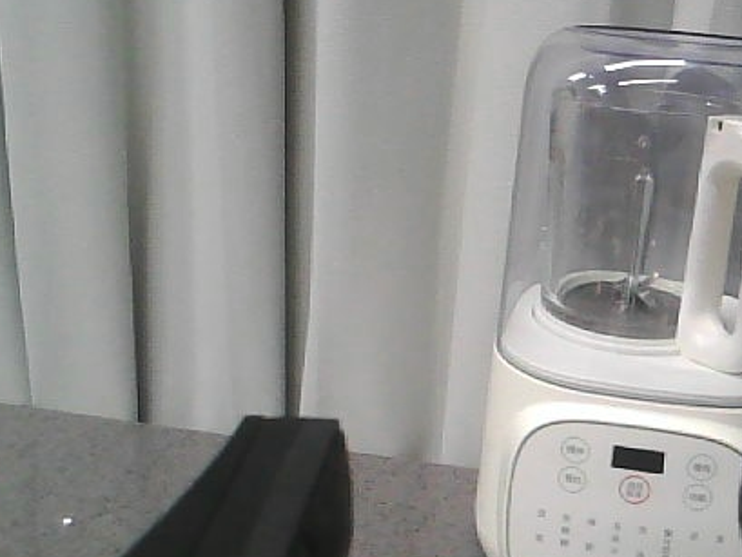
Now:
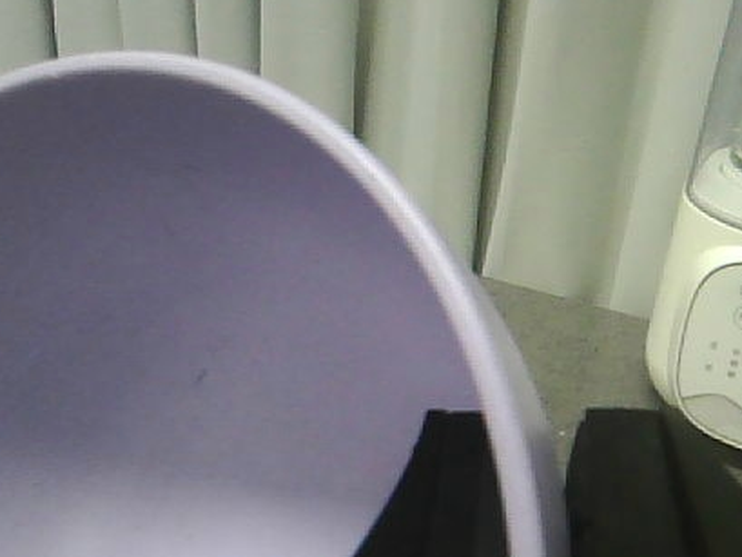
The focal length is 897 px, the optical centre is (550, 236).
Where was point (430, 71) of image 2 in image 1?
[217, 231]
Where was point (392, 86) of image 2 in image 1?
[177, 248]
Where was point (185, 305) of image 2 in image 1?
out of view
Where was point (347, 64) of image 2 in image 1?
[122, 231]
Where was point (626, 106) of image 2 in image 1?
[435, 248]
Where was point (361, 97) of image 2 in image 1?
[143, 263]
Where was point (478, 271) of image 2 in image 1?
hidden
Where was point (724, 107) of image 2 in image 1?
[528, 250]
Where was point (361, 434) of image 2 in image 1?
out of view
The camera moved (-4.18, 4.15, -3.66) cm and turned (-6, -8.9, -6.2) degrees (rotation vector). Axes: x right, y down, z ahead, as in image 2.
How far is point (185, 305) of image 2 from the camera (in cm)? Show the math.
Same point in image 1: out of view, so can't triangulate
Depth: about 16.3 cm
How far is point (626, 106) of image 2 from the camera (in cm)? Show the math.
Same point in image 1: (435, 248)
Lens distortion: small
Corrected for the turn = (435, 248) rotated by (6, 8.9, 6.2) degrees = (579, 149)
Shift in x = 579 - 626 = -47 px
Pixels from centre = 579 - 550 = 29 px
Depth = (focal length * move right - pixels from centre * move ahead) / shift = (897 * (-4.18) - 29 * (-3.66)) / (-47) = (-3749.46 - (-106.14)) / (-47) = -3643.32 / (-47) = 77.5 cm
